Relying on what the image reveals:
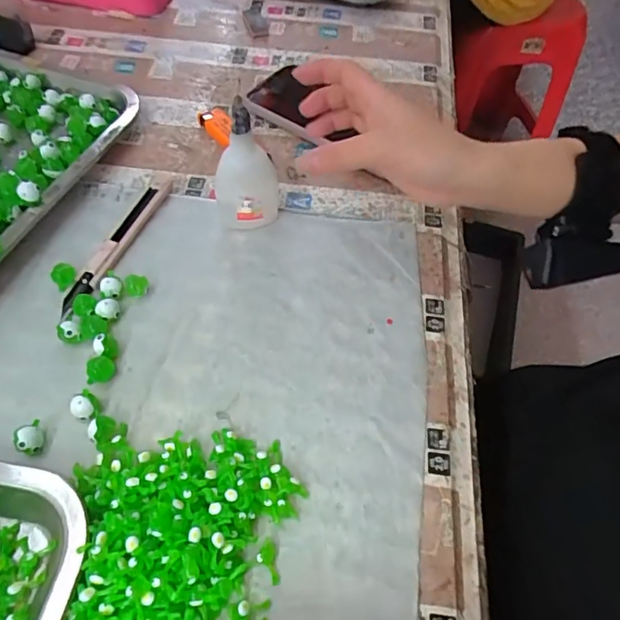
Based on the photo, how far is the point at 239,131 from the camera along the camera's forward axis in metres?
0.336

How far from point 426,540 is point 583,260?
20.4 centimetres

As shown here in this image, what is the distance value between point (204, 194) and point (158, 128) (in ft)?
0.324

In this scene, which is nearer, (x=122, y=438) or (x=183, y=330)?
(x=122, y=438)

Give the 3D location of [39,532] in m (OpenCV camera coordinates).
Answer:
(-0.139, 0.115, 0.269)

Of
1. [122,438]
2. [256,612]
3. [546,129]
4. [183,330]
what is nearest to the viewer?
[256,612]

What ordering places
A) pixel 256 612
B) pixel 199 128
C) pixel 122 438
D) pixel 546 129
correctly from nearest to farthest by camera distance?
1. pixel 256 612
2. pixel 122 438
3. pixel 199 128
4. pixel 546 129

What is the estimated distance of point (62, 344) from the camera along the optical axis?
335 mm

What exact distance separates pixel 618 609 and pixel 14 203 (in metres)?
0.443

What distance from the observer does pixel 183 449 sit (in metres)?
0.293

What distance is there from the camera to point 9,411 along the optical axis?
12.12 inches

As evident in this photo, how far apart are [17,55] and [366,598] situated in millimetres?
534

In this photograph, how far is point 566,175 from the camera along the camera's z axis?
32.3 cm

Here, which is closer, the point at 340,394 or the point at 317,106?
the point at 340,394

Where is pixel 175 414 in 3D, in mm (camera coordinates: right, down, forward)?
(-80, 62, 312)

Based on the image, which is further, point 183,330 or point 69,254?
point 69,254

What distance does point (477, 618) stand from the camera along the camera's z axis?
26.2 cm

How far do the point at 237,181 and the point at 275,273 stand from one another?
69 millimetres

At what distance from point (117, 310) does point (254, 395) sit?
11.0cm

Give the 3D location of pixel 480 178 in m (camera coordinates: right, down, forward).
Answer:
(0.105, -0.081, 0.324)

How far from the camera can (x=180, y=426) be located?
0.308 m

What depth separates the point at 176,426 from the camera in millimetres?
308

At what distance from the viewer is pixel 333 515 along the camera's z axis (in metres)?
0.281
